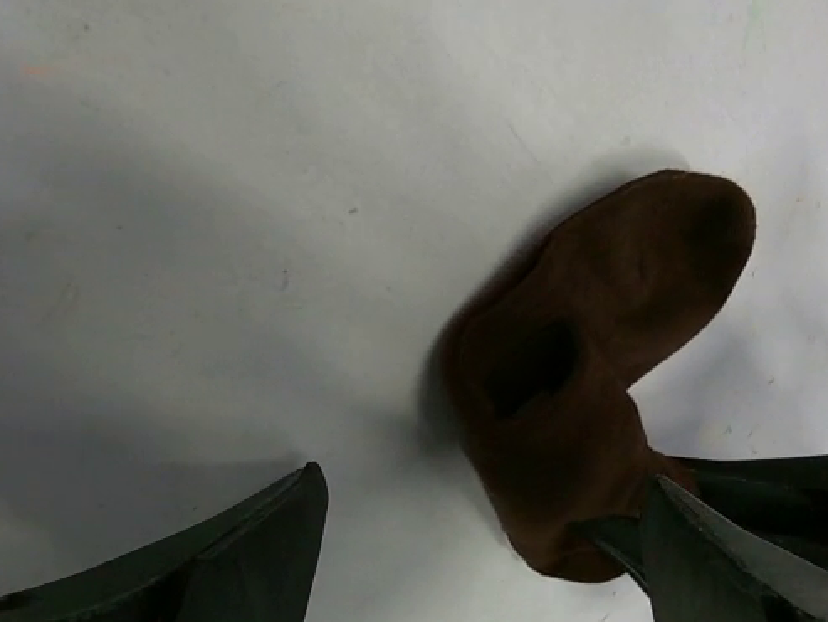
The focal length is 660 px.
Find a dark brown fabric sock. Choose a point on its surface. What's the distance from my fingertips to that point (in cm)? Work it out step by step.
Where the fingertips would meet: at (481, 486), depth: about 14.9 cm
Dark brown fabric sock: at (541, 357), depth: about 18.2 cm
Ahead = object depth - fingertip depth = 18.2 - 14.9 = 3.3 cm
Right of the fingertips: about 1.5 cm
Down from the fingertips: about -3.2 cm
Straight-line distance = sqrt(ahead^2 + right^2 + down^2) = sqrt(3.3^2 + 1.5^2 + (-3.2)^2) = 4.8 cm
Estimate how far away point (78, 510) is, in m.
0.124
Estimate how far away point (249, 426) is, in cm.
14.2
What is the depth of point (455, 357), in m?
0.171
